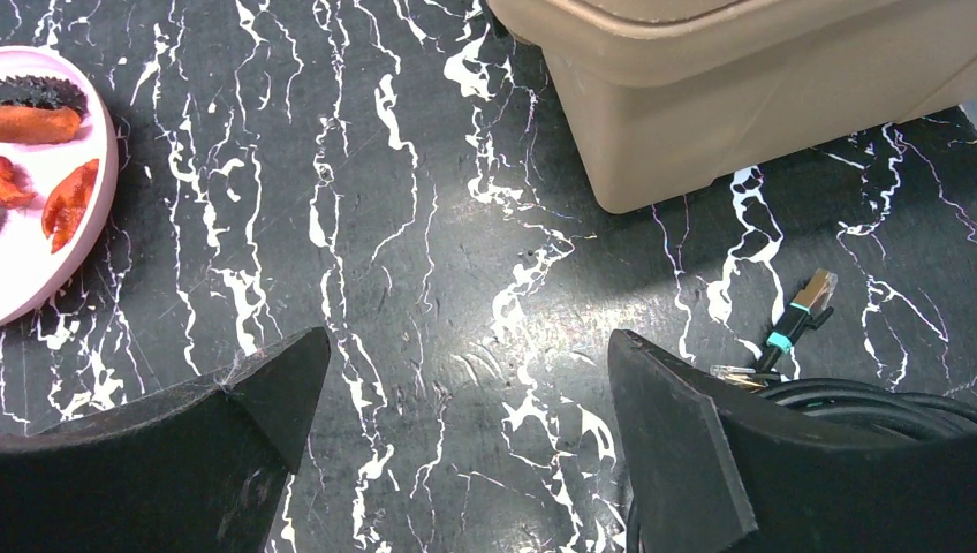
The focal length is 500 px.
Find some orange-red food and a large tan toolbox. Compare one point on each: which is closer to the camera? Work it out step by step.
Orange-red food: at (66, 206), depth ≈ 30.8 cm
Large tan toolbox: at (706, 85), depth ≈ 15.2 cm
Depths: 15.2 < 30.8
Answer: large tan toolbox
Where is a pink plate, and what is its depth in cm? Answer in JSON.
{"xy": [35, 270], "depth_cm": 31.7}
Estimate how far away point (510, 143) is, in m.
0.285
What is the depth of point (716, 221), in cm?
25.6
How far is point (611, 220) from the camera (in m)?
0.265
